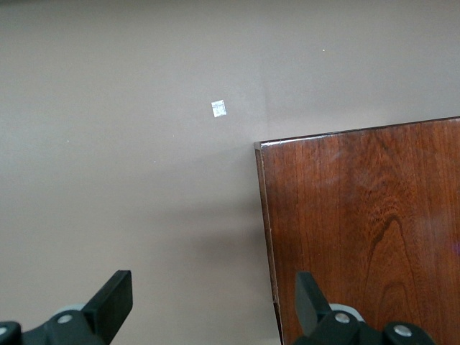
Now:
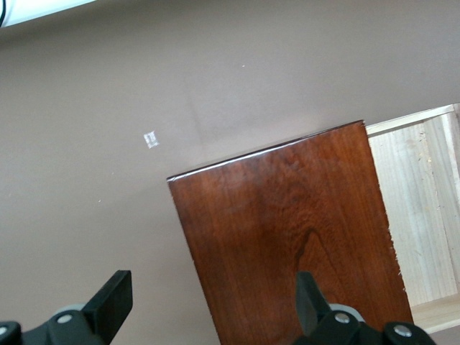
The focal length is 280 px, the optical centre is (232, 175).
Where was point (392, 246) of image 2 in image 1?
out of view
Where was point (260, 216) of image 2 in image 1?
[346, 195]
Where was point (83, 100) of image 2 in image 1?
[157, 58]
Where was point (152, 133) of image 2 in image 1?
[220, 102]
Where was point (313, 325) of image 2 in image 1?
on the gripper
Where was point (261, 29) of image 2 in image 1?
[349, 16]
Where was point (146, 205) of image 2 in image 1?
[201, 174]
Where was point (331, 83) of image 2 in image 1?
[408, 81]
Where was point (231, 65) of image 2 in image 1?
[312, 47]
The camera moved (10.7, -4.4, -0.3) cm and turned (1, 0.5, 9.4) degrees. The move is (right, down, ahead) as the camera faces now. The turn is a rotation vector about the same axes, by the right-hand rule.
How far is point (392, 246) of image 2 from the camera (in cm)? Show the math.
Same point in image 1: out of view, so can't triangulate
Depth ≈ 35.7 cm
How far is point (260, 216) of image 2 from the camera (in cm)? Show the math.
Same point in image 1: (346, 195)
Lens distortion: small
With the camera's turn undone = (346, 195) rotated by (-1, -0.5, -9.4) degrees = (345, 181)
Parallax in x = 345 - 260 = 85 px
Pixels from centre = 345 - 232 = 113 px
Depth = (focal length * move right - pixels from centre * move ahead) / parallax = (280 * 10.7 - 113 * (-0.3)) / 85 = (2996 - (-33.9)) / 85 = 3029.9 / 85 = 35.6 cm
